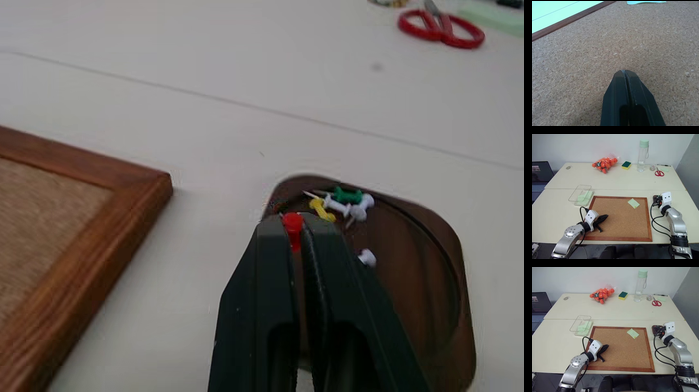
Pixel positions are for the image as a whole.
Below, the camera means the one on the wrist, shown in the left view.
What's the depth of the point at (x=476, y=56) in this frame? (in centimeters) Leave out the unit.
31.6

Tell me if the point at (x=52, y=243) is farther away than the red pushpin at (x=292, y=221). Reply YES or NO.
YES

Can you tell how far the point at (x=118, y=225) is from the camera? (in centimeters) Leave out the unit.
13.1

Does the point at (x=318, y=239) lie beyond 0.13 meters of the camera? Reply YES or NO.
NO

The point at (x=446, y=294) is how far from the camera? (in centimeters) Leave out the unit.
13.4

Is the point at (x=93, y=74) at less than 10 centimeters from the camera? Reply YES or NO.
NO

